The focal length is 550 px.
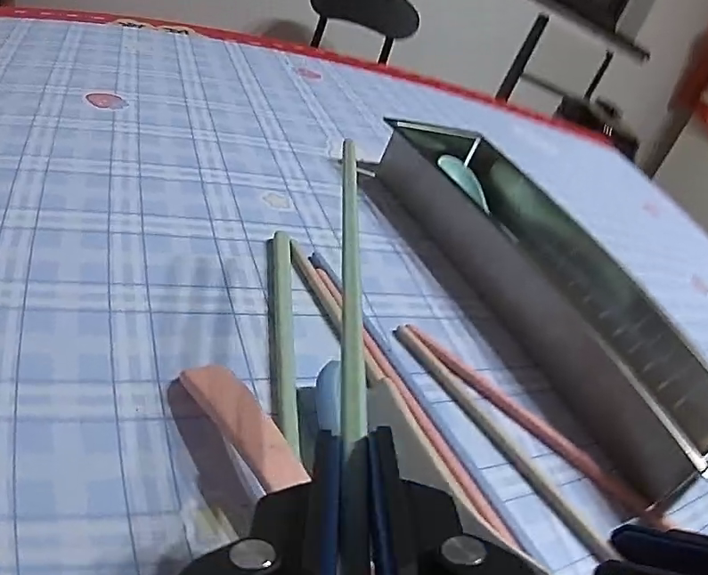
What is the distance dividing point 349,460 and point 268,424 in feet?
0.20

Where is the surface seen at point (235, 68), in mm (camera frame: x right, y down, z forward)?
(-102, -192, 445)

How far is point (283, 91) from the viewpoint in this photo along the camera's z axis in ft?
1.45

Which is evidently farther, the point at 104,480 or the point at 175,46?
the point at 175,46

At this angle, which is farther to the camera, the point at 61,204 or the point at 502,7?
the point at 502,7

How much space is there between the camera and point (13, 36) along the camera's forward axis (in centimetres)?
36.5

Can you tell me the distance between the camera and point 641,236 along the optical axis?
519mm

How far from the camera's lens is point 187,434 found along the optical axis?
17.1 centimetres

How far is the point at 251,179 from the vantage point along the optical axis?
1.015 feet

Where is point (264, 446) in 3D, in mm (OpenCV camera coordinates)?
(-27, 48, 160)

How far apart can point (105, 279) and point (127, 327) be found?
0.094 feet

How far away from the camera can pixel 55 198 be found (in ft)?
0.77

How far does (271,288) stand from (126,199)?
8.8 cm

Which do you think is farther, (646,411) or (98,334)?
(646,411)

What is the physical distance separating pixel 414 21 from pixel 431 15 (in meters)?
0.28

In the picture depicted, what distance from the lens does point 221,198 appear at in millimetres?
284

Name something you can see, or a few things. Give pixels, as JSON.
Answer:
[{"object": "green chopstick", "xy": [349, 276]}]

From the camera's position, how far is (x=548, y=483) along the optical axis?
0.21 metres
